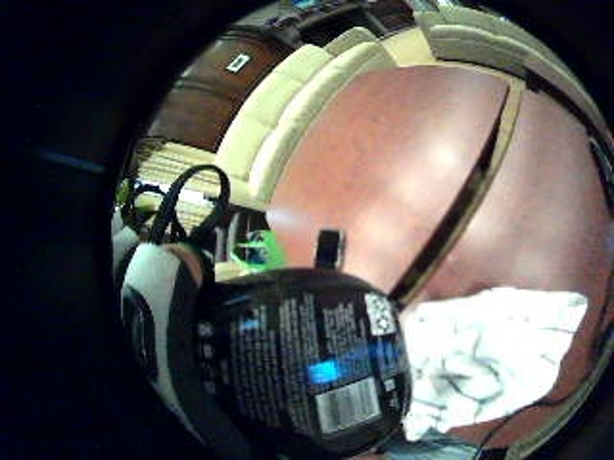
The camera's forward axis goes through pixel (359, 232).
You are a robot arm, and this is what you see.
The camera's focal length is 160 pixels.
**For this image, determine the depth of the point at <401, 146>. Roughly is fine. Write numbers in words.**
twenty-six centimetres

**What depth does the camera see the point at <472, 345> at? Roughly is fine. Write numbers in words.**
twelve centimetres

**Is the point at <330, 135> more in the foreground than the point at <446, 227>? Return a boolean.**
false

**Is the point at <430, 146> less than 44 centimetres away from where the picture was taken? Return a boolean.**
true

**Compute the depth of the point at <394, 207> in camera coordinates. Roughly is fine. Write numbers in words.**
twenty-five centimetres

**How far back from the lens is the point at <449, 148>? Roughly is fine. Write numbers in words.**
twenty centimetres

